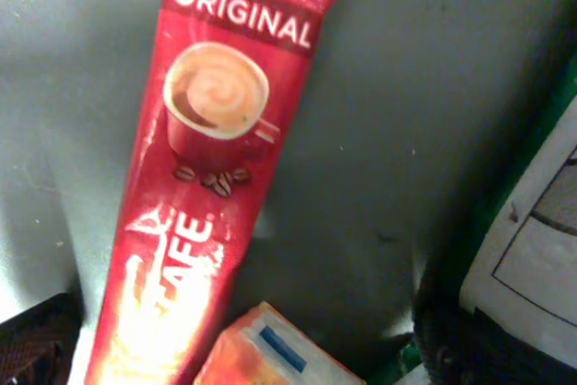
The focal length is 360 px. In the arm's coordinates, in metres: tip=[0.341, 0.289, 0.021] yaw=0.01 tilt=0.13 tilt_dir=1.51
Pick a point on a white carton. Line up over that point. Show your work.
White carton: pixel (549, 228)
Spot straight below the gripper: (242, 314)
Error right in the picture ≈ 0.059 m
Error up in the picture ≈ 0.034 m
Picture right, in the arm's axes = (cos(yaw), sin(yaw)) = (cos(0.01), sin(0.01)) = (1.000, 0.010)
Picture up, in the arm's axes = (-sin(yaw), cos(yaw)) = (-0.010, 1.000)
Move = error right * picture right + error up * picture up = 0.059 * (1.000, 0.010) + 0.034 * (-0.010, 1.000) = (0.059, 0.035) m
New position = tip + move = (0.341, 0.289) + (0.059, 0.035) = (0.400, 0.324) m
Distance to move = sqrt(0.059^2 + 0.035^2) = 0.069 m
Already lined up (within 0.02 m)? 0.069 >= 0.02, so no
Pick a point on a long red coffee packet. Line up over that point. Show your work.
Long red coffee packet: pixel (204, 178)
Spot straight below the gripper: (242, 314)
Error right in the picture ≈ -0.009 m
Error up in the picture ≈ 0.040 m
Picture right, in the arm's axes = (cos(yaw), sin(yaw)) = (cos(0.01), sin(0.01)) = (1.000, 0.010)
Picture up, in the arm's axes = (-sin(yaw), cos(yaw)) = (-0.010, 1.000)
Move = error right * picture right + error up * picture up = -0.009 * (1.000, 0.010) + 0.040 * (-0.010, 1.000) = (-0.009, 0.040) m
New position = tip + move = (0.341, 0.289) + (-0.009, 0.040) = (0.332, 0.329) m
Distance to move = sqrt((-0.009)^2 + 0.040^2) = 0.041 m
Already lined up (within 0.02 m)? 0.041 >= 0.02, so no
